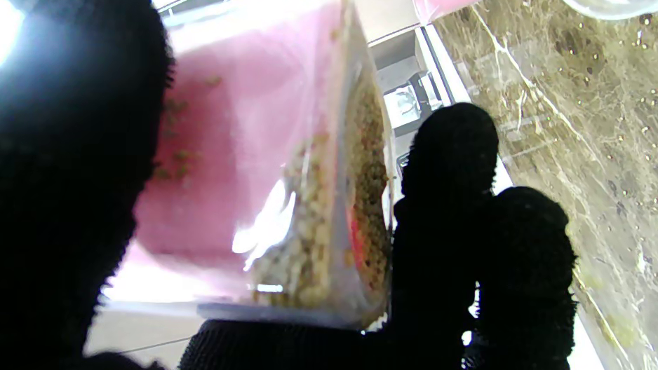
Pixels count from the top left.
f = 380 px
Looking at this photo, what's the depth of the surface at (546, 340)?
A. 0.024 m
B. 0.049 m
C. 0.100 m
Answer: C.
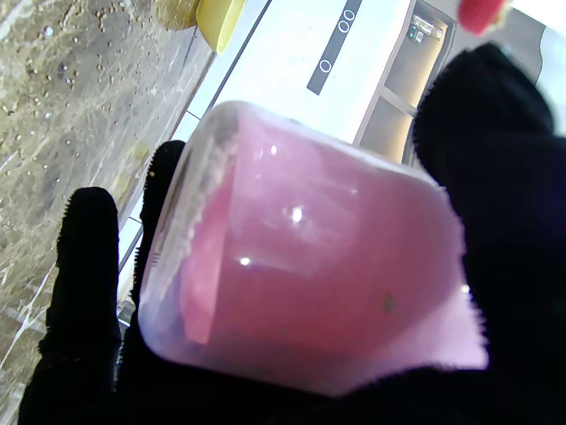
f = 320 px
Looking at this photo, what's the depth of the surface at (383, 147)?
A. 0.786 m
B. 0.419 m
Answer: A.
